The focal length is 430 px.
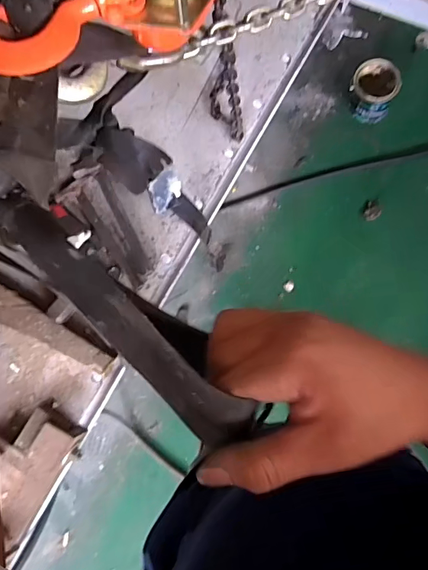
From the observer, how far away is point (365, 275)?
1.43 m

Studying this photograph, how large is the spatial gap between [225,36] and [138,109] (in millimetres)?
500

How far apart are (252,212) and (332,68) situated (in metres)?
0.66

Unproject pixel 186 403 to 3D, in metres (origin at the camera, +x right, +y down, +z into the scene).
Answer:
(-0.015, 0.067, 0.262)

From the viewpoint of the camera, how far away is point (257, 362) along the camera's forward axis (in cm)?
23.8

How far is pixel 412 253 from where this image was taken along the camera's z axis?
1.39 meters

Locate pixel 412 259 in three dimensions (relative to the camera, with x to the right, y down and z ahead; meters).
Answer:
(0.675, -0.087, 1.385)

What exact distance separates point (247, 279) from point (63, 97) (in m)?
1.03

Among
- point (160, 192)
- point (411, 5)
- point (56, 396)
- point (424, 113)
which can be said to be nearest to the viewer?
point (160, 192)

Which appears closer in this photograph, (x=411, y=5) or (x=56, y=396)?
(x=56, y=396)

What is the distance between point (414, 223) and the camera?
1.40m

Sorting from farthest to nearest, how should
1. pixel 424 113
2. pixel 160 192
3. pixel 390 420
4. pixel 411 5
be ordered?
1. pixel 424 113
2. pixel 411 5
3. pixel 160 192
4. pixel 390 420

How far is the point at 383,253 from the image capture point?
1409mm

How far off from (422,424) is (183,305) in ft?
4.33

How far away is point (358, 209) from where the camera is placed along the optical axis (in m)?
1.48

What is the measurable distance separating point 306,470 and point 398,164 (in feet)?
4.91

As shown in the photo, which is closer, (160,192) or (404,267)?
(160,192)

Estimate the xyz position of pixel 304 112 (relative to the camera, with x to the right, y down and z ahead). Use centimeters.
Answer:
(34.2, -65.6, 152.8)

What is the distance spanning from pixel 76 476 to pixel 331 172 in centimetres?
132.1

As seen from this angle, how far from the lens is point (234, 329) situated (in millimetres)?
264

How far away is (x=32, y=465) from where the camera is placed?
0.94 metres

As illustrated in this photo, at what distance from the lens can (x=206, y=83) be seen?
1046mm

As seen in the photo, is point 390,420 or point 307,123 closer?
point 390,420
